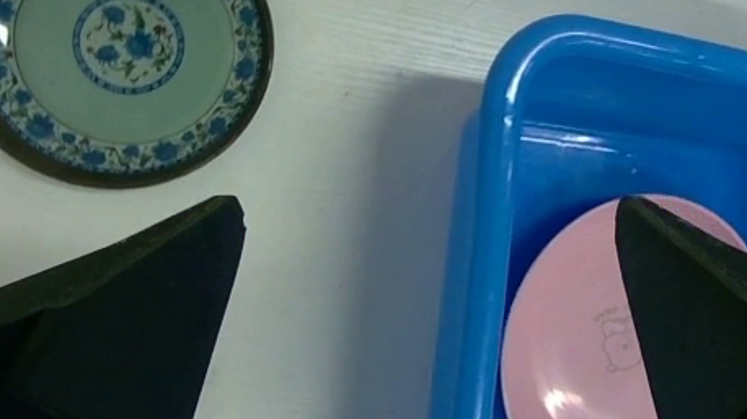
sideways alignment to the patterned plate seen at (108, 36):
18 cm left.
end effector to the patterned plate seen at (108, 36) axial:
17 cm.
sideways move to the pink plate seen at (576, 392):
8 cm right.
